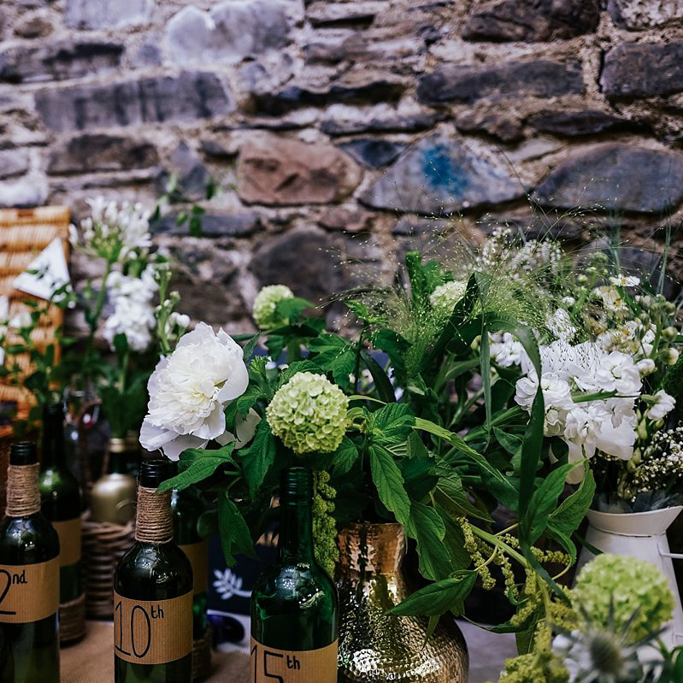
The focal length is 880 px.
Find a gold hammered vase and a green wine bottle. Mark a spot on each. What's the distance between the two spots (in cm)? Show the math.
Gold hammered vase: pixel (379, 630), depth ≈ 87.3 cm
Green wine bottle: pixel (23, 580), depth ≈ 92.9 cm
Gap across the image ≈ 37.1 cm
Depth gap = 92.9 − 87.3 = 5.6 cm
Straight-line distance = √(gap across the image² + depth gap²) = √(37.1² + 5.6²) = 37.5 cm
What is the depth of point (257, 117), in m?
1.370
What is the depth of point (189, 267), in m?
1.419
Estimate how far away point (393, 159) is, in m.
1.299
